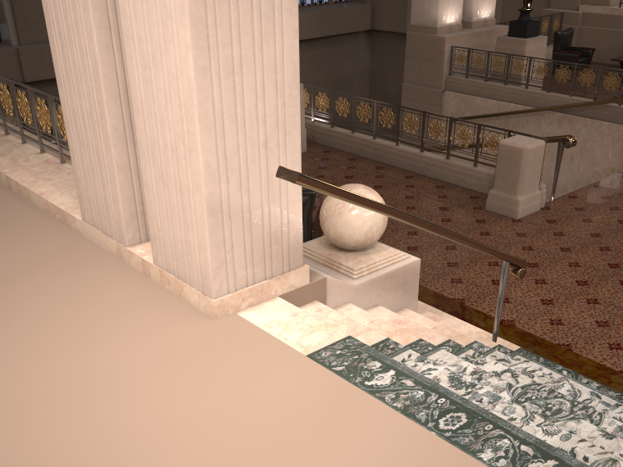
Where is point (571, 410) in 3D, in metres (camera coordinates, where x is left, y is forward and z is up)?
(-1.48, 4.03, -1.00)

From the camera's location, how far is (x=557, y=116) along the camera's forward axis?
12.9 meters

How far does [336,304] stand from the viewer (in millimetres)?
4946

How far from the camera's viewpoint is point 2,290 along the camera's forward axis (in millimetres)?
4671

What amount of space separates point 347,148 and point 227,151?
22.8 feet

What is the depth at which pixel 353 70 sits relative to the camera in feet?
75.6

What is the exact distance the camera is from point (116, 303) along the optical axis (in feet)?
14.7

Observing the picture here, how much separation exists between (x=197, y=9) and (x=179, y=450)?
2.11 m

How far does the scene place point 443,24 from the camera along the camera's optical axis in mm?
14571

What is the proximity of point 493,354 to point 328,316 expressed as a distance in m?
1.19

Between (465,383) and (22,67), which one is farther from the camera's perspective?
(22,67)

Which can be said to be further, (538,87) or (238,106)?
(538,87)

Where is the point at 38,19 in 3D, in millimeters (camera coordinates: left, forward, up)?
(5790, 16151, 4486)

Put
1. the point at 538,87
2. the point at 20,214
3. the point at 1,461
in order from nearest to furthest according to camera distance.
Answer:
1. the point at 1,461
2. the point at 20,214
3. the point at 538,87

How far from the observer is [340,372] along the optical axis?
147 inches

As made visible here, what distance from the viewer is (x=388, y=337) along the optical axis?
433 cm

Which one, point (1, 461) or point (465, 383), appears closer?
point (1, 461)

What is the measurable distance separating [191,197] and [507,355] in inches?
92.6

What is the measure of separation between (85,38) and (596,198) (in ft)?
21.4

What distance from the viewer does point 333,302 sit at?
4.92 meters

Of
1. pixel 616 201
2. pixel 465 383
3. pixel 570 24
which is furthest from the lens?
pixel 570 24

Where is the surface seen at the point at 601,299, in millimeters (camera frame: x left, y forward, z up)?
(-2606, 6525, -595)

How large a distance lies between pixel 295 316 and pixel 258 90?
4.23 ft
